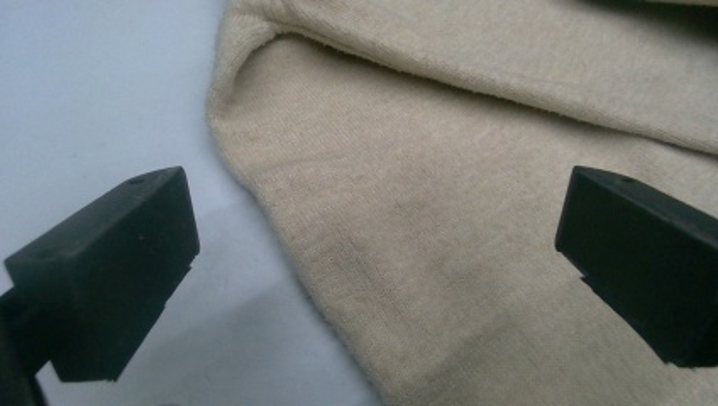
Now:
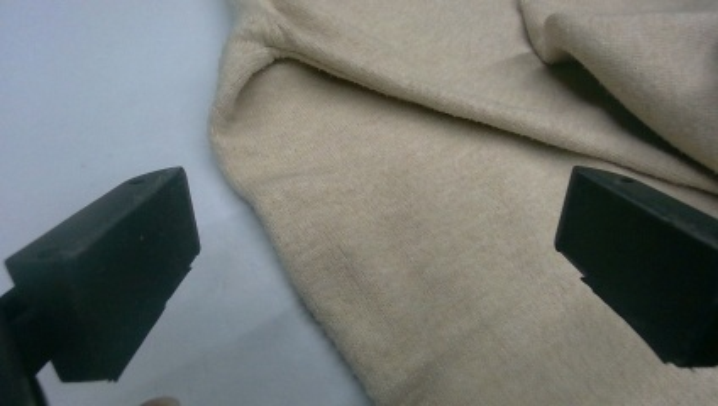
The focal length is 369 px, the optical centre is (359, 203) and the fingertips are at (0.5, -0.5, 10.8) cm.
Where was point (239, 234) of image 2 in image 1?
[241, 226]
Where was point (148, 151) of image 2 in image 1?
[143, 138]
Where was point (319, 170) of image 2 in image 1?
[326, 154]
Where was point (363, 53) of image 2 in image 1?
[372, 25]
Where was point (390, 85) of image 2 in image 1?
[402, 59]
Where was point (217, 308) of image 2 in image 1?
[219, 307]
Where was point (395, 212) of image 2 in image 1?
[410, 199]
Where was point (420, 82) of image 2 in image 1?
[436, 55]
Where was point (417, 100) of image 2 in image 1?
[432, 76]
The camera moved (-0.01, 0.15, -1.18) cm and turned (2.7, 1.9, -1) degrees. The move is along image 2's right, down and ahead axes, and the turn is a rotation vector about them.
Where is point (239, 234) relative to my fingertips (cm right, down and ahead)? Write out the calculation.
Match in image 1: (241, 226)
Lens distortion: small
Corrected for the turn = (241, 226) rotated by (-2.7, -1.9, 1) degrees = (226, 242)
Parallax in x = 226 − 239 = -13 px
Pixels from centre = 226 − 359 = -133 px
Depth = (focal length × move right − pixels from centre × move ahead) / parallax = (369 × (-0.01) − (-133) × (-1.18)) / (-13) = (-3.69 − 156.94) / (-13) = -160.63 / (-13) = 12.4 cm
Right of the camera = (x − centre x) × depth / focal length = (239 − 359) × 12.4 / 369 = -4.0 cm
Down from the camera = (y − centre y) × depth / focal length = (234 − 203) × 12.4 / 369 = 1.0 cm
Offset = (right, down, depth) − fingertips = (-4.0, 1.0, 12.4) − (0.5, -0.5, 10.8) = (-4.5, 1.5, 1.6) cm
Between the fingers? no
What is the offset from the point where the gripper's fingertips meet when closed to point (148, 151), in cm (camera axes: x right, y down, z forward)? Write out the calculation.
Match in image 1: (143, 138)
Lens distortion: small
Corrected for the turn = (143, 138) rotated by (-2.7, -1.9, 1) degrees = (129, 151)
Parallax in x = 129 − 148 = -19 px
Pixels from centre = 129 − 359 = -230 px
Depth = (focal length × move right − pixels from centre × move ahead) / parallax = (369 × (-0.01) − (-230) × (-1.18)) / (-19) = (-3.69 − 271.4) / (-19) = -275.09 / (-19) = 14.5 cm
Right of the camera = (x − centre x) × depth / focal length = (148 − 359) × 14.5 / 369 = -8.3 cm
Down from the camera = (y − centre y) × depth / focal length = (151 − 203) × 14.5 / 369 = -2.0 cm
Offset = (right, down, depth) − fingertips = (-8.3, -2.0, 14.5) − (0.5, -0.5, 10.8) = (-8.8, -1.5, 3.7) cm
Between the fingers? no
